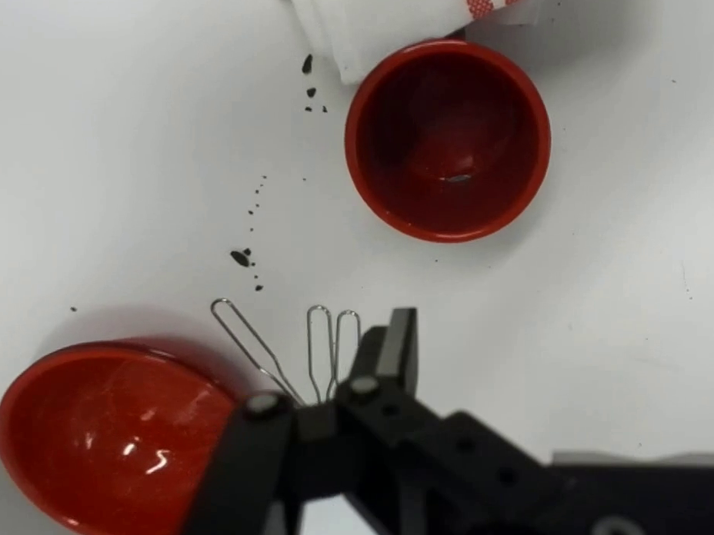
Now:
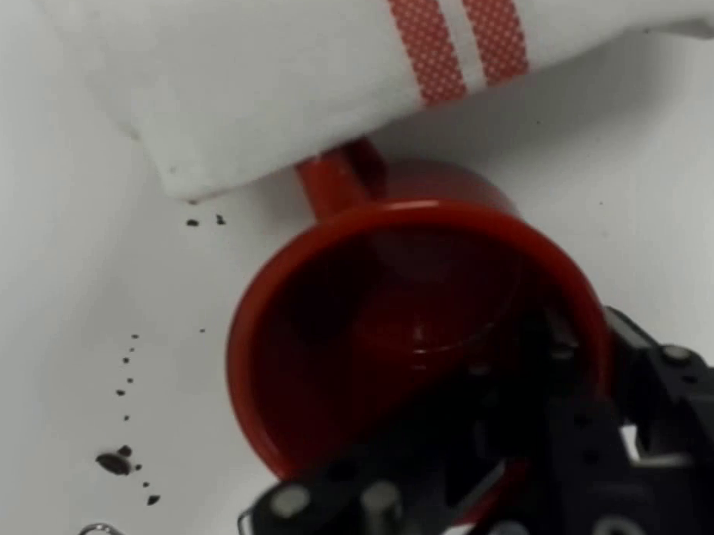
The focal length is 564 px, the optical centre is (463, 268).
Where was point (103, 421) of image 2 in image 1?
[237, 229]
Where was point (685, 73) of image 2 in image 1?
[626, 46]
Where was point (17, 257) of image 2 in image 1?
[205, 117]
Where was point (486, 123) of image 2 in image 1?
hidden
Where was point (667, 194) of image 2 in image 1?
[609, 127]
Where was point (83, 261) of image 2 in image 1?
[241, 124]
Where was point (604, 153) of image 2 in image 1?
[569, 94]
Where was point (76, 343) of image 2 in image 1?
[229, 176]
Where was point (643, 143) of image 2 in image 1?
[595, 90]
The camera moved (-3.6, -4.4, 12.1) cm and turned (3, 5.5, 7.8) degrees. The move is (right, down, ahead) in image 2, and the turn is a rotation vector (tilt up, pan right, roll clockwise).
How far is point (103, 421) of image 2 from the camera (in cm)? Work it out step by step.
In image 1: (237, 229)
Lens distortion: small
Without the rotation = (237, 229) rotated by (-3, -5.5, -7.8) degrees = (170, 294)
Disparity in y = 294 - 421 = -127 px
Pixels from centre = 294 - 268 = 26 px
Depth = (focal length × move down - pixels from centre × move ahead) / disparity = (564 × (-4.4) - 26 × 12.1) / (-127) = (-2481.6 - 314.6) / (-127) = -2796.2 / (-127) = 22.0 cm
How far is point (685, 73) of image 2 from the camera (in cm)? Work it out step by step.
In image 1: (626, 46)
Lens distortion: small
Without the rotation = (626, 46) rotated by (-3, -5.5, -7.8) degrees = (538, 68)
Disparity in x = 538 - 685 = -147 px
Pixels from centre = 538 - 463 = 75 px
Depth = (focal length × move right - pixels from centre × move ahead) / disparity = (564 × (-3.6) - 75 × 12.1) / (-147) = (-2030.4 - 907.5) / (-147) = -2937.9 / (-147) = 20.0 cm
